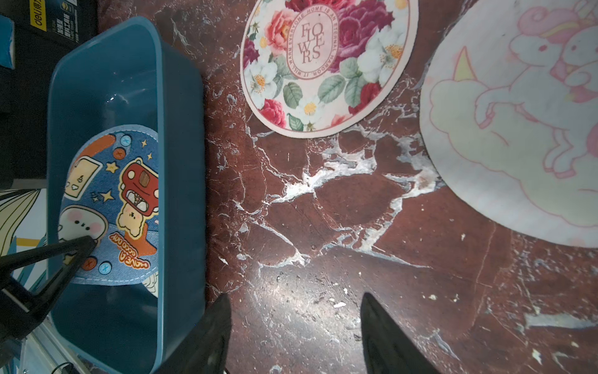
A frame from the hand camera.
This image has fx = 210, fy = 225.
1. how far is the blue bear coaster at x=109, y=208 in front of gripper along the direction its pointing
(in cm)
14.8 cm
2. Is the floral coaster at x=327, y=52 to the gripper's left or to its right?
right
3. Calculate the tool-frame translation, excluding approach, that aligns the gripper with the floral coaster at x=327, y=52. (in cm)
right: 3.1 cm, up: 10.3 cm
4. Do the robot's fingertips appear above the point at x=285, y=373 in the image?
yes
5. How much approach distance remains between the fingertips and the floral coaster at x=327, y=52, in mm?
173 mm
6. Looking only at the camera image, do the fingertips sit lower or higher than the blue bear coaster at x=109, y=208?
lower
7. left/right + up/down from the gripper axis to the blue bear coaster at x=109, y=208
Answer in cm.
left: 22.2 cm, down: 4.9 cm
